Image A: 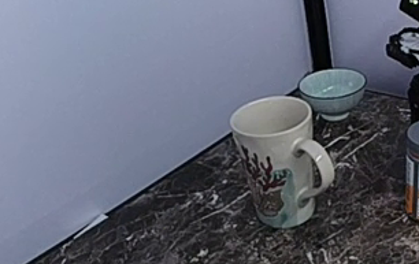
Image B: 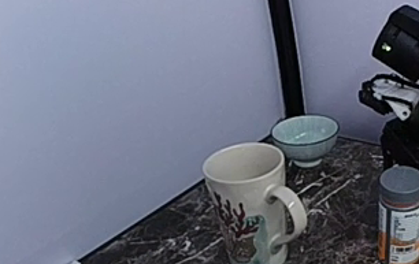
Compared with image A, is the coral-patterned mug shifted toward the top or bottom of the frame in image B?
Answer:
bottom
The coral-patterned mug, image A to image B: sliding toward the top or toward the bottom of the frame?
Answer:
toward the bottom
